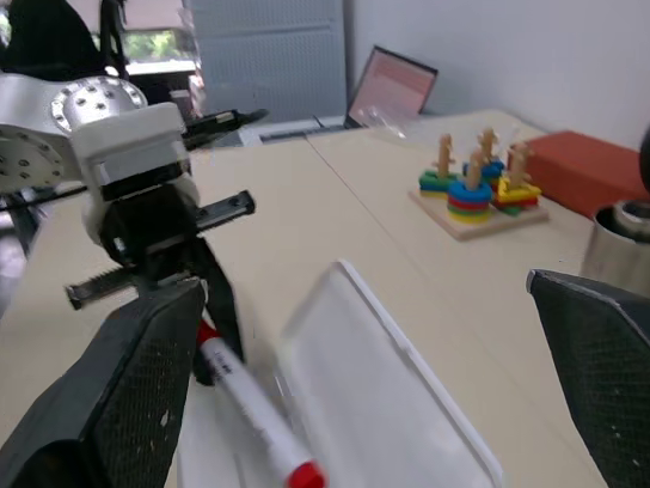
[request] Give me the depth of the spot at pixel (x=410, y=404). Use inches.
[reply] Depth: 9.7 in.
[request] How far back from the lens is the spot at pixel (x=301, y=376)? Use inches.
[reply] 13.4 in or so.
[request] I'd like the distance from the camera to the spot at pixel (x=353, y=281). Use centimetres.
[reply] Depth: 31.1 cm.
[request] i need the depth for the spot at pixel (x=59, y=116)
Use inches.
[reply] Roughly 10.9 in.
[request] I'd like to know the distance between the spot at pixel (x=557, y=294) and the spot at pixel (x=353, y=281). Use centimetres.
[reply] About 22.2 cm apart.
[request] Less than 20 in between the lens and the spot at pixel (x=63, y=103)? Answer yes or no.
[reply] yes
